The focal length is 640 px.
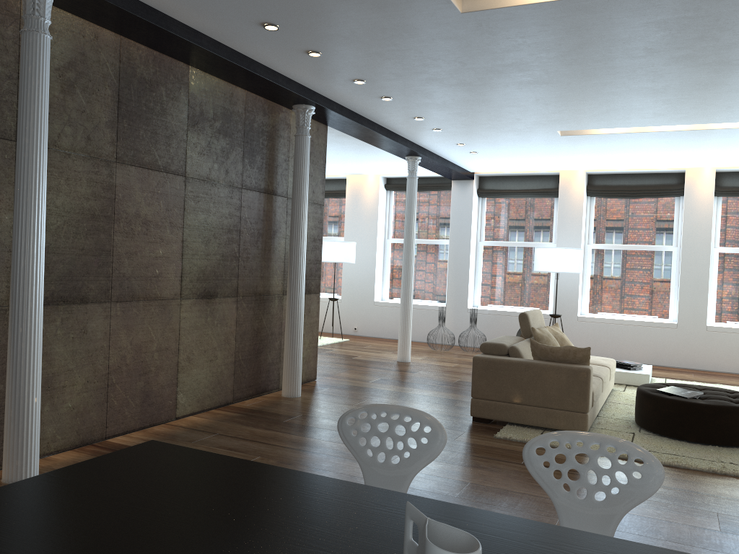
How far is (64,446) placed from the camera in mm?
4310

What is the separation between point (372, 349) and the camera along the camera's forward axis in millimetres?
10208

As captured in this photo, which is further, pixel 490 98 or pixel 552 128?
pixel 552 128

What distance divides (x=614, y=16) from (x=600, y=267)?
6950 millimetres

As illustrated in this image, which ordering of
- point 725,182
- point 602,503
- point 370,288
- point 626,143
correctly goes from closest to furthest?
point 602,503 < point 626,143 < point 725,182 < point 370,288

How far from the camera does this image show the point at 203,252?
5.48 metres

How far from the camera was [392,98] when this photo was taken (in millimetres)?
6291

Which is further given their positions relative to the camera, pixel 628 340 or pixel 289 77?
pixel 628 340

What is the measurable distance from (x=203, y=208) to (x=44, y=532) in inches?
167

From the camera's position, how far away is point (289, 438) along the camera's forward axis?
4.90m

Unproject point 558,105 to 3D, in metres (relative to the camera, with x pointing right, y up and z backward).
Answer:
(1.85, 1.68, -6.28)

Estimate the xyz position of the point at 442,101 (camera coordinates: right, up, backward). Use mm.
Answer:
(715, 1734, -6313)

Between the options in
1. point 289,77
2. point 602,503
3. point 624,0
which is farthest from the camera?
point 289,77

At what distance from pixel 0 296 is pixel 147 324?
1.23 metres

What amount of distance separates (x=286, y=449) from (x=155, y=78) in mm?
2952

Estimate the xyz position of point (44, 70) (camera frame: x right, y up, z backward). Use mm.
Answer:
(-1882, 1197, -3704)

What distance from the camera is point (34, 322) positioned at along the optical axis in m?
3.72

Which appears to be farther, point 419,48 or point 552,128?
point 552,128

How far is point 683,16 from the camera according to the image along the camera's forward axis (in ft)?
13.2

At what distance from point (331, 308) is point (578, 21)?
341 inches

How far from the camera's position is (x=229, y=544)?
1402 millimetres

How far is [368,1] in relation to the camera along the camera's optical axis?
3998mm

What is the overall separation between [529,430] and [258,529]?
429 cm
